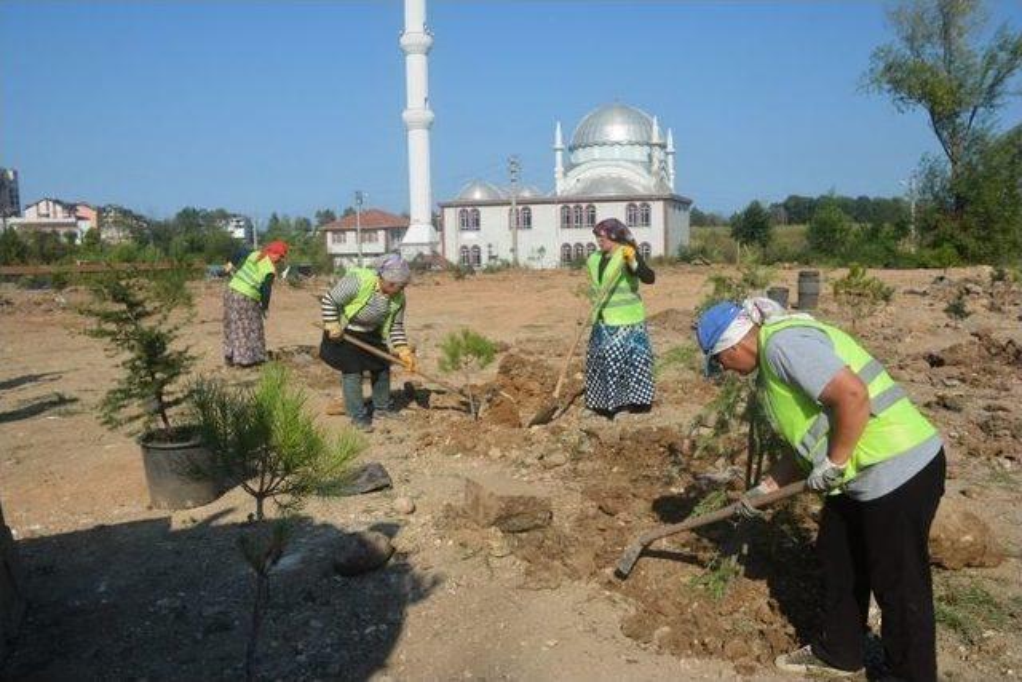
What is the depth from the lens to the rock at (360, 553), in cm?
415.2
